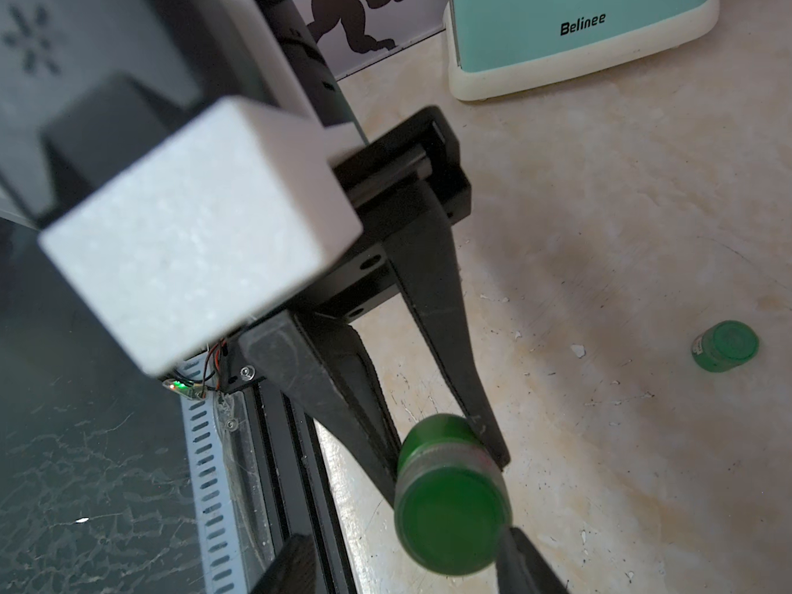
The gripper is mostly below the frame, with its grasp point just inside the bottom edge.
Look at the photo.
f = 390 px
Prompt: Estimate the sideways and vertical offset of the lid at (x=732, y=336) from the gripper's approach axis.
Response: 26.1 cm right; 5.6 cm down

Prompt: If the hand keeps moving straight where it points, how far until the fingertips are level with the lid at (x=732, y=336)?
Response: ~21.6 cm

